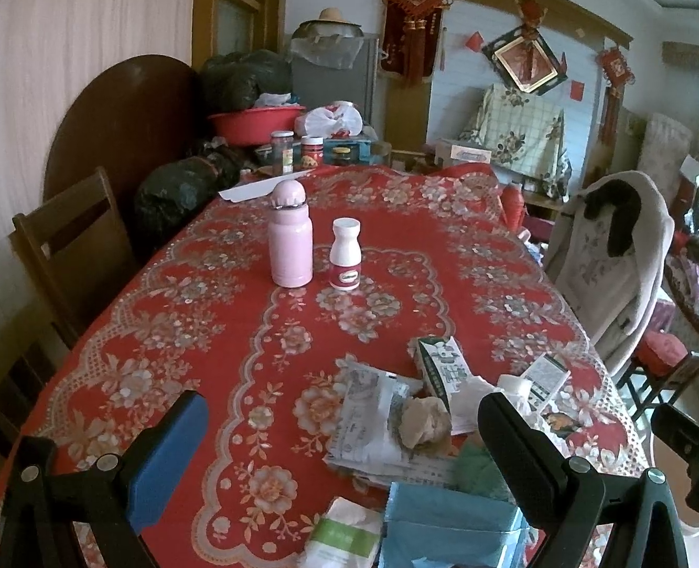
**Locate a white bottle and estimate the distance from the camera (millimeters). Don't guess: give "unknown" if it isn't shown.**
<345, 254>, 482 mm

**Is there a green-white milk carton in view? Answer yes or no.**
Yes

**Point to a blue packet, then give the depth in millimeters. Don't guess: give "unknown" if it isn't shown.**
<448, 542>, 177 mm

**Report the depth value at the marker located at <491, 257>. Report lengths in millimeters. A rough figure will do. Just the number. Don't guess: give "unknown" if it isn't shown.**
unknown

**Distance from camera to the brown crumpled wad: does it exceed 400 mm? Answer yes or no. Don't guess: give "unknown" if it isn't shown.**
No

